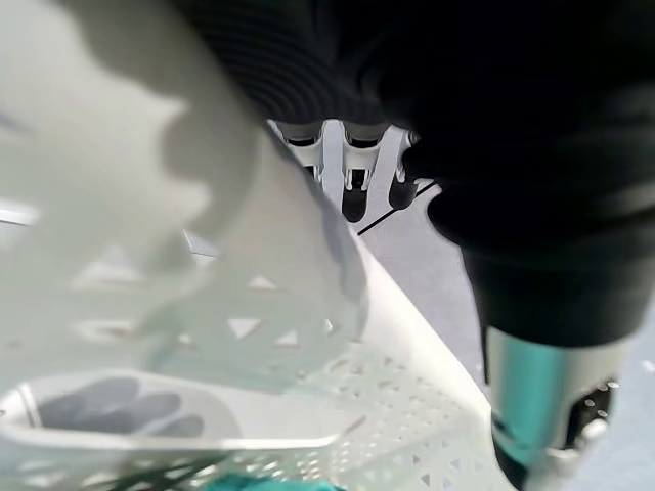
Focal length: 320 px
[INFO] the point at (159,387) z distance from camera: 8.0 centimeters
[INFO] distance from camera to the point at (273,249): 9.9 centimeters
[INFO] the point at (592,409) vs the point at (218,417) nearer: the point at (592,409)
